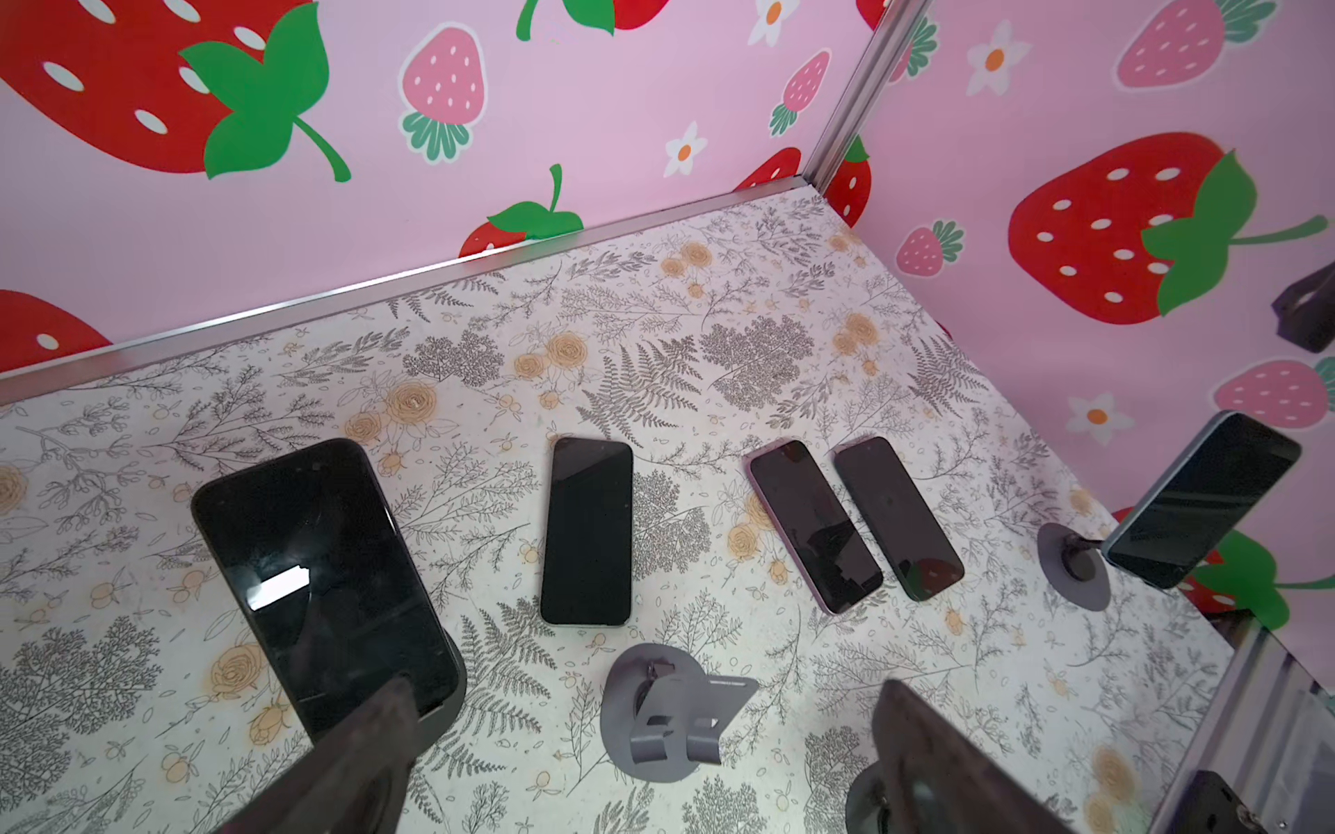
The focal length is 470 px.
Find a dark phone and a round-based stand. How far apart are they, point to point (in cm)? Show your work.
Dark phone: at (586, 551), depth: about 36.3 cm
Round-based stand: at (1068, 554), depth: about 47.0 cm
Gap across the image: about 47.3 cm
Depth gap = 47.0 - 36.3 = 10.7 cm
Straight-line distance = sqrt(gap across the image^2 + depth gap^2) = sqrt(47.3^2 + 10.7^2) = 48.5 cm
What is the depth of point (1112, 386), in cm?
52.3
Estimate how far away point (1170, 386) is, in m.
0.483
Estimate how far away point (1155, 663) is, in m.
0.441
